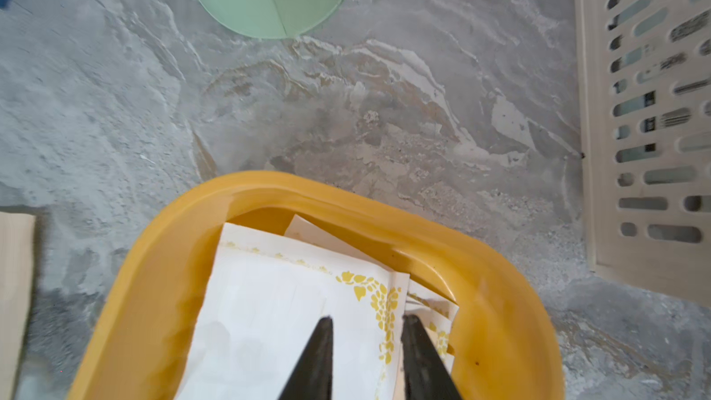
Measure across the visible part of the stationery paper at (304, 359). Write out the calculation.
Actual size ~ 9.9 cm
Opposite edges: (195, 327), (394, 386)
Apparent size = sqrt((394 - 195)**2 + (386 - 327)**2) = 208 px
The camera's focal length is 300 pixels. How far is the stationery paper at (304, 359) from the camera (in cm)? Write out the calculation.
Depth = focal length * actual size / apparent size = 300 * 9.9 / 208 = 14.3 cm
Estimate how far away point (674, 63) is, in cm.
14.3
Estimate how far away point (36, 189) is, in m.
0.172
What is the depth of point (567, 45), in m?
0.198
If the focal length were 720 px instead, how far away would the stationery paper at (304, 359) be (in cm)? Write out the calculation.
Depth = focal length * actual size / apparent size = 720 * 9.9 / 208 = 34.3 cm
